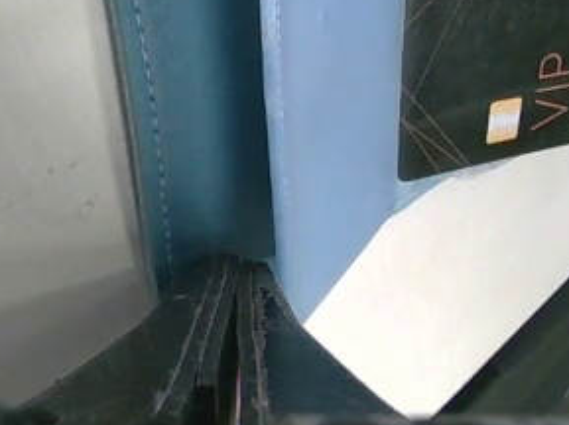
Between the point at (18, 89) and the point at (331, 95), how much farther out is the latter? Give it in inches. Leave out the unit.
1.0
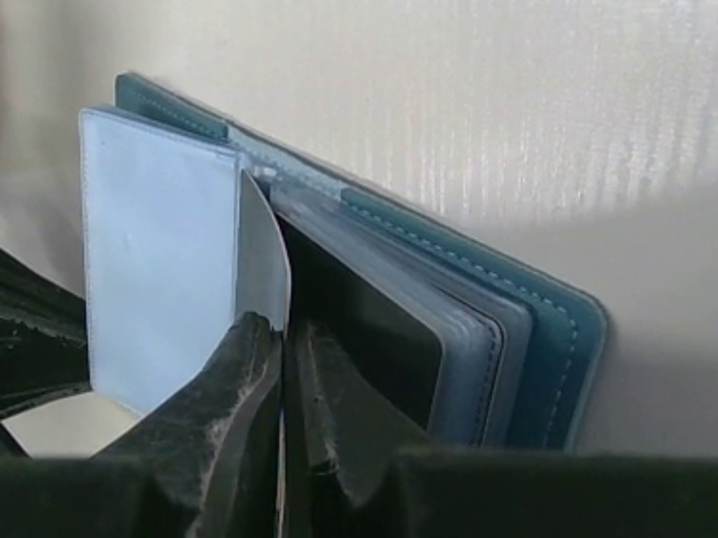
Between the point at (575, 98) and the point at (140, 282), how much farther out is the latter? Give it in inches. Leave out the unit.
3.2
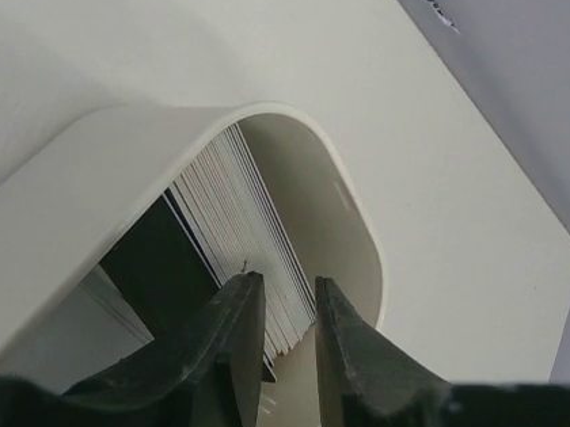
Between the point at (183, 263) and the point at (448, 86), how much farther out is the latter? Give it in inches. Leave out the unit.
7.3
